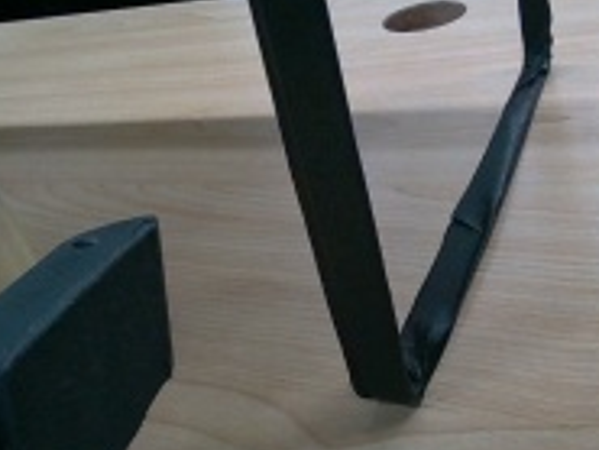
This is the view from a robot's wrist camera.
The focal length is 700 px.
Of the two, point (x=305, y=182) and point (x=354, y=351), the farther is point (x=354, y=351).
Of point (x=250, y=63) and point (x=286, y=432), the camera is farther from point (x=250, y=63).
The camera sees point (x=451, y=341) at a depth of 0.18 m.
Of point (x=33, y=59) and point (x=254, y=367), the one farther from the camera is point (x=33, y=59).
